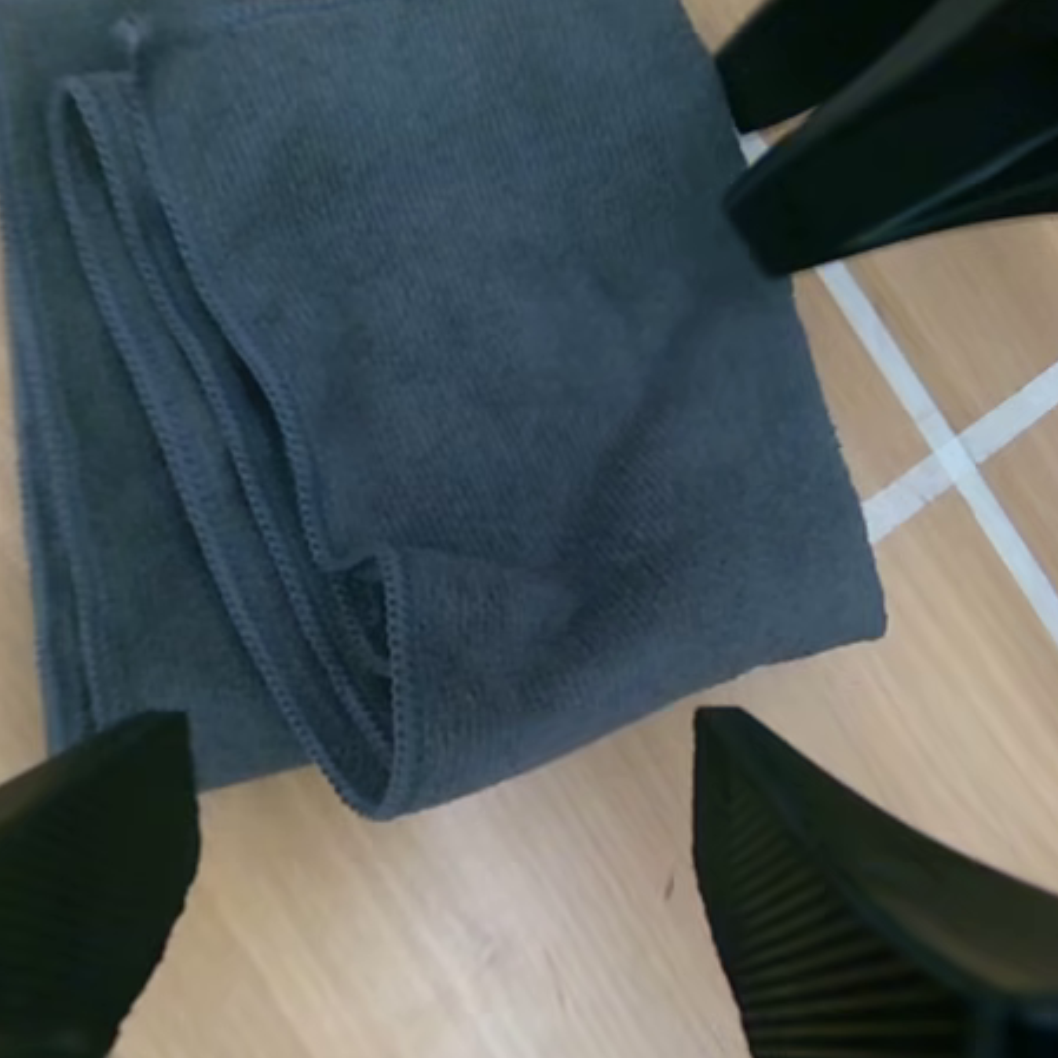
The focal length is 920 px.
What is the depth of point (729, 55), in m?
0.24
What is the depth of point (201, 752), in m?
0.19
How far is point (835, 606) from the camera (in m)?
0.23
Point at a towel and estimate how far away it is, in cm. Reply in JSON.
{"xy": [432, 463], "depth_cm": 20.8}
